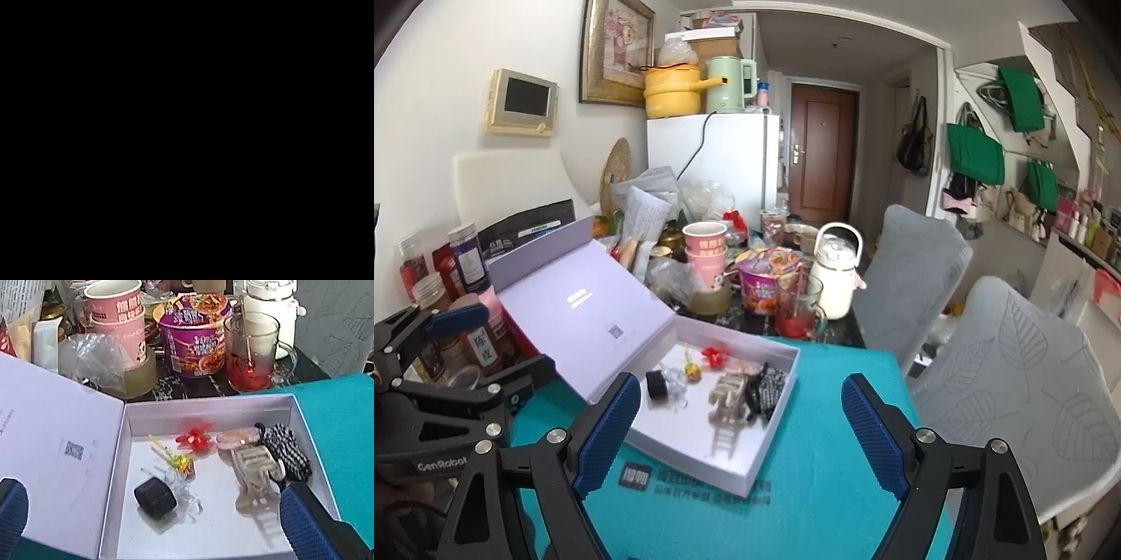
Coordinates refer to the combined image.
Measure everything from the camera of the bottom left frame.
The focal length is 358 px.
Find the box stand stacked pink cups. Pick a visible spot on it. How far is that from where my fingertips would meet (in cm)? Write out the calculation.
Where the fingertips would meet: at (149, 477), depth: about 13.1 cm
Box stand stacked pink cups: at (114, 316), depth: about 50.9 cm
Ahead = object depth - fingertip depth = 50.9 - 13.1 = 37.8 cm
Right of the fingertips: about -5.1 cm
Down from the fingertips: about -13.3 cm
Straight-line distance = sqrt(ahead^2 + right^2 + down^2) = sqrt(37.8^2 + (-5.1)^2 + (-13.3)^2) = 40.4 cm
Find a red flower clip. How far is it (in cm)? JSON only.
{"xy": [194, 439], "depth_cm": 44.2}
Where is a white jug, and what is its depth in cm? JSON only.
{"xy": [268, 294], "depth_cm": 55.3}
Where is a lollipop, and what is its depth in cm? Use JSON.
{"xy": [179, 466], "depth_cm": 40.6}
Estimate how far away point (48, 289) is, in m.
0.615
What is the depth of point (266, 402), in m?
0.441
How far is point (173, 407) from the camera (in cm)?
45.3
